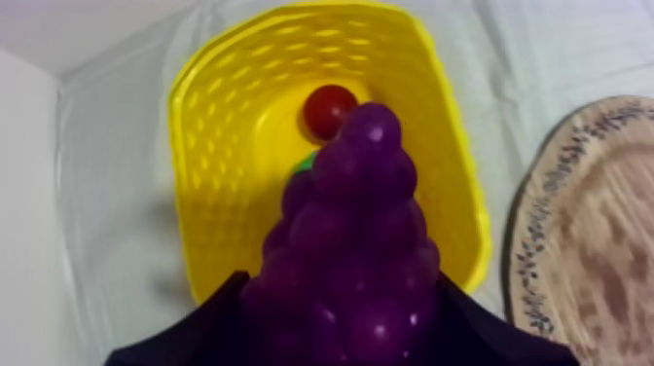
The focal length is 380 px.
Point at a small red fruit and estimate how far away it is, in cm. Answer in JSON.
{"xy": [329, 110], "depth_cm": 31.0}
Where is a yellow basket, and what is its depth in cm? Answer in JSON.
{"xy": [225, 146], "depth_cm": 32.3}
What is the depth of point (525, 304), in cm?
28.8
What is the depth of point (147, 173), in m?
0.39
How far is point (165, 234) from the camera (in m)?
0.38
